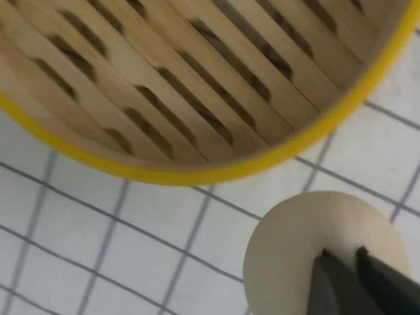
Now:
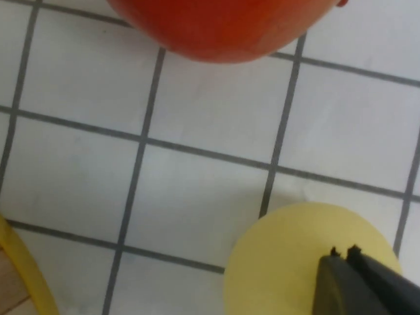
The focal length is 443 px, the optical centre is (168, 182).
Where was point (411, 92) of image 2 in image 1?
out of view
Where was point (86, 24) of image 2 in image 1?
out of view
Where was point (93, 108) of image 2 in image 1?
out of view
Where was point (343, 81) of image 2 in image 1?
out of view
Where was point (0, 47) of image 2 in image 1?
out of view
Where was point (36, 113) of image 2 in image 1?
out of view
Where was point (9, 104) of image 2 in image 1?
out of view
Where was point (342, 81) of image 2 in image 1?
out of view
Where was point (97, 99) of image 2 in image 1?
out of view
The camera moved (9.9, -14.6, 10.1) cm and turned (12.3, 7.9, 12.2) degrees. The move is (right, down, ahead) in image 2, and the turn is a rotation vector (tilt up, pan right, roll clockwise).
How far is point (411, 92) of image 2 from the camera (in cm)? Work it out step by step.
Match in image 1: out of view, so can't triangulate
Depth by eye: about 16.0 cm
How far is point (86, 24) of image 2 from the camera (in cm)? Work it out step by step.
Match in image 1: out of view, so can't triangulate
Depth by eye: about 16.6 cm
